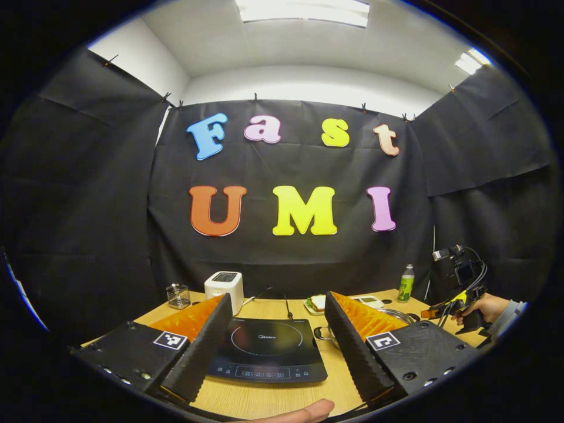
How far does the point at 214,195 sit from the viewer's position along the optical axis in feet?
3.10

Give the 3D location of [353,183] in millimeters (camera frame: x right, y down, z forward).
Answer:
(409, -183, 1013)

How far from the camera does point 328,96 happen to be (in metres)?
1.19

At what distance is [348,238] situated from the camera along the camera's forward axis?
0.96 meters

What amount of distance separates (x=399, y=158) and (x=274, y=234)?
1.00m

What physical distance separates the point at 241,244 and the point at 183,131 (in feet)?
2.87

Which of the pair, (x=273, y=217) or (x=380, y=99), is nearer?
(x=273, y=217)

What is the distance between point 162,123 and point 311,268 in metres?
1.39

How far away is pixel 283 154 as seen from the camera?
100.9cm

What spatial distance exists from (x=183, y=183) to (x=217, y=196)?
0.22 m

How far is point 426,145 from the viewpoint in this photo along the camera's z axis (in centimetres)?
101.2

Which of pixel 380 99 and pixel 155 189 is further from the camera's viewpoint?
pixel 380 99

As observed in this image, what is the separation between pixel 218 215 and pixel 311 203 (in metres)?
0.49

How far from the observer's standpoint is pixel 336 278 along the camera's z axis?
0.92m

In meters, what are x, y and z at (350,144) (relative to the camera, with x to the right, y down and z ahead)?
(0.427, -0.480, 1.054)

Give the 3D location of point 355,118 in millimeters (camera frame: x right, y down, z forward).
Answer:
(510, -734, 1090)

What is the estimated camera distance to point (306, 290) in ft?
2.98

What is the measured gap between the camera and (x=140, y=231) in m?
0.79

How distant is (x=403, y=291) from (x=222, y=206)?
3.204 feet

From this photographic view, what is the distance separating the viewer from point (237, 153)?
0.99 m
